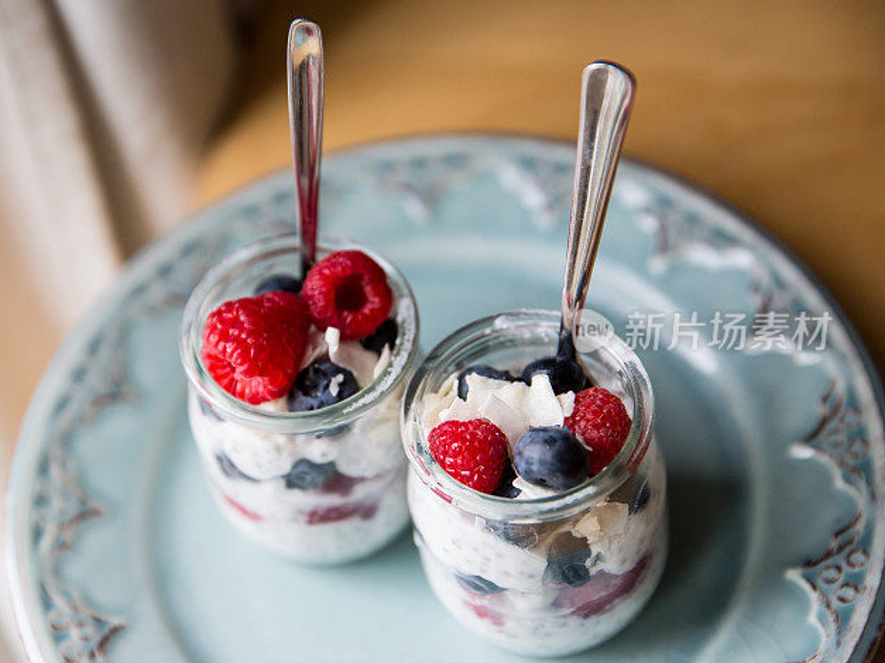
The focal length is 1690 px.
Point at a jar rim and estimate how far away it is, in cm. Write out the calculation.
Location: (544, 504)
Endpoints: (402, 414), (651, 430)
Size in pixels = sqrt((651 - 402)**2 + (430 - 414)**2) = 250 px
Actual size ~ 6.6 cm
Distance = focal length * actual size / size in pixels = 1690 * 6.6 / 250 = 44.6 cm
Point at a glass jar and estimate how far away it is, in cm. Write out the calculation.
Location: (549, 536)
Endpoints: (507, 313), (563, 652)
Size in pixels = sqrt((563 - 507)**2 + (652 - 313)**2) = 344 px
Actual size ~ 9.2 cm
Distance = focal length * actual size / size in pixels = 1690 * 9.2 / 344 = 45.2 cm
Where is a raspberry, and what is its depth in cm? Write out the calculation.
Location: (256, 344)
Endpoints: (225, 390), (292, 295)
Size in pixels = sqrt((292 - 225)**2 + (390 - 295)**2) = 116 px
Actual size ~ 3.2 cm
Distance = focal length * actual size / size in pixels = 1690 * 3.2 / 116 = 46.6 cm
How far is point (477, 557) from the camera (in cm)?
45.0
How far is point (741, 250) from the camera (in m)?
0.560
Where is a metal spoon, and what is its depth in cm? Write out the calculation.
Location: (589, 209)
Endpoints: (558, 392), (611, 65)
Size in pixels = sqrt((611 - 558)**2 + (392 - 65)**2) = 331 px
Actual size ~ 8.5 cm
Distance = focal length * actual size / size in pixels = 1690 * 8.5 / 331 = 43.4 cm
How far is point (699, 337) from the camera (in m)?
0.547
